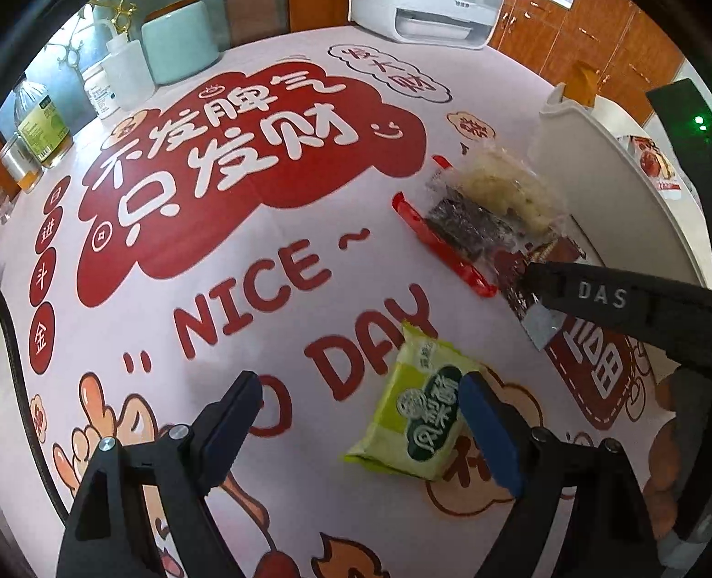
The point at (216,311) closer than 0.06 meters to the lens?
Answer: no
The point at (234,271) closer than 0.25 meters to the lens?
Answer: yes
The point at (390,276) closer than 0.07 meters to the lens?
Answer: no
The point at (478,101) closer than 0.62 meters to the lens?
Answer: yes
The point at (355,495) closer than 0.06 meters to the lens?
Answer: no
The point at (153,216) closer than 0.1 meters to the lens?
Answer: no
